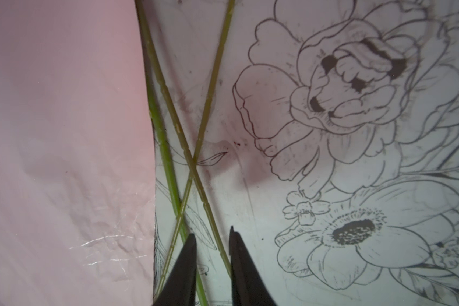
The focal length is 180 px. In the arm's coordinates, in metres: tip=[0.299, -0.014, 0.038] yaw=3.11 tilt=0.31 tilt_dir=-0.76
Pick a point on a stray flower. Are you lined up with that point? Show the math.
Stray flower: at (304, 208)
Going straight down, the gripper lands at: (221, 207)
Offset right in the image ≈ 0.052 m
Offset up in the image ≈ 0.007 m
Image right, in the arm's axes = (cos(yaw), sin(yaw)) = (cos(3.11), sin(3.11)) = (-1.000, 0.032)
Image up, in the arm's axes = (-sin(yaw), cos(yaw)) = (-0.032, -1.000)
Move = offset right · image right + offset up · image up = 0.052 · (-1.000, 0.032) + 0.007 · (-0.032, -1.000) = (-0.052, -0.005) m
New position = tip + move = (0.299, -0.014) + (-0.052, -0.005) = (0.247, -0.019) m
Distance to move = √((-0.052)² + (-0.005)²) = 0.052 m
Lined up (within 0.02 m)? 0.052 ≥ 0.02, so no
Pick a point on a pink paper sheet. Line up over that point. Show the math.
Pink paper sheet: at (56, 149)
Going straight down, the gripper lands at: (221, 207)
Offset right in the image ≈ -0.127 m
Offset up in the image ≈ 0.031 m
Image right, in the arm's axes = (cos(yaw), sin(yaw)) = (cos(3.11), sin(3.11)) = (-1.000, 0.032)
Image up, in the arm's axes = (-sin(yaw), cos(yaw)) = (-0.032, -1.000)
Move = offset right · image right + offset up · image up = -0.127 · (-1.000, 0.032) + 0.031 · (-0.032, -1.000) = (0.126, -0.035) m
New position = tip + move = (0.299, -0.014) + (0.126, -0.035) = (0.425, -0.049) m
Distance to move = √(0.126² + (-0.035)²) = 0.131 m
Lined up already (within 0.02 m)? 0.131 ≥ 0.02, so no
